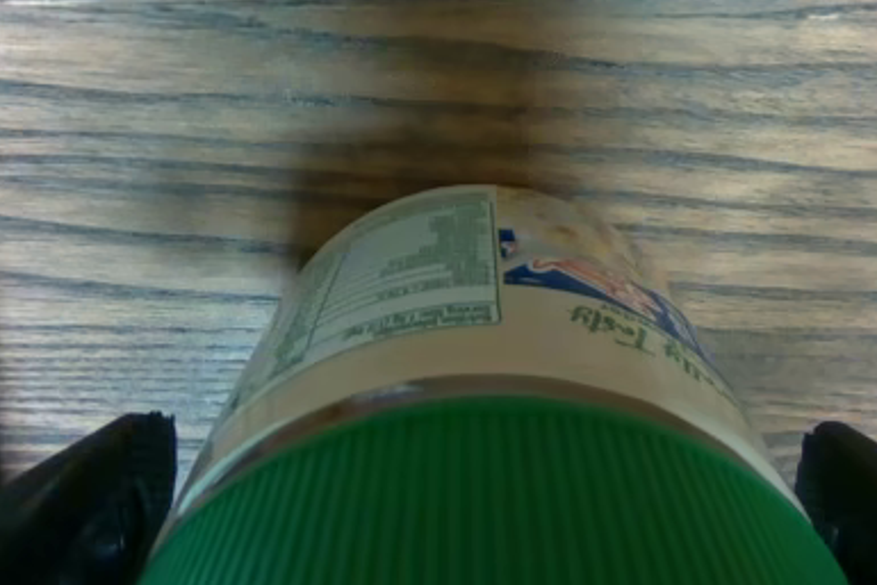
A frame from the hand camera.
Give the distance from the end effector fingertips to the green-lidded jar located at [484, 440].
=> Close to 4 centimetres.
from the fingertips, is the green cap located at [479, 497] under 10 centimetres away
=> Yes
